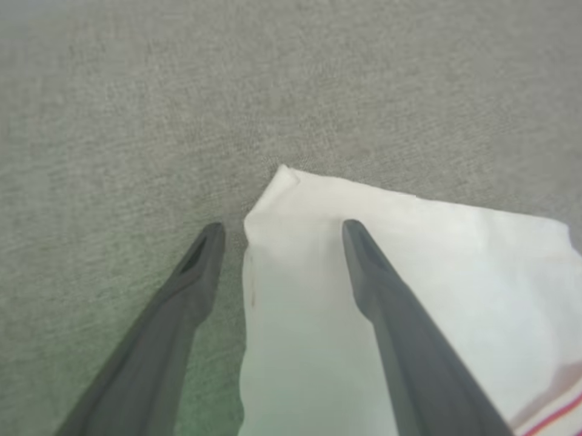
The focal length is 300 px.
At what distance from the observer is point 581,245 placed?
0.137 m

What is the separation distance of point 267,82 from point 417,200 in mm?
88

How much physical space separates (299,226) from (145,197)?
6.3 cm

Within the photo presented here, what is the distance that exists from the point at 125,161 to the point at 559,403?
0.197 meters

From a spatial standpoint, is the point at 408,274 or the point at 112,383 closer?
the point at 112,383

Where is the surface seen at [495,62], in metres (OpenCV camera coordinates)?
(0.113, -0.086, 0.156)

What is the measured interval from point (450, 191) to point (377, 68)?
71mm

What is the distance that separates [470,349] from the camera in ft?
0.375

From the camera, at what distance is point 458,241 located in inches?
5.02

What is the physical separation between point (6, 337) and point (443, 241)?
6.80 inches

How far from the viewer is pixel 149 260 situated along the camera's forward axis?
4.57 inches

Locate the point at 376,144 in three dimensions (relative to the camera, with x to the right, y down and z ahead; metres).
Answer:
(0.039, -0.034, 0.136)

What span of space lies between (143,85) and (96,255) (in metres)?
0.077

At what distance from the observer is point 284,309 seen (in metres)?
0.114

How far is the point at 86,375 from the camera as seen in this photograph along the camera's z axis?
106 mm

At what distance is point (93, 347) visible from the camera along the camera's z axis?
10.8cm

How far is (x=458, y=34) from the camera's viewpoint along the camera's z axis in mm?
159

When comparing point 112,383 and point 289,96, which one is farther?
point 289,96

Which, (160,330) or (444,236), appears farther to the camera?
(444,236)

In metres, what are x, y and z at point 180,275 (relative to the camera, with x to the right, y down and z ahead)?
(-0.031, 0.016, 0.084)

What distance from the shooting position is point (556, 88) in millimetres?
157
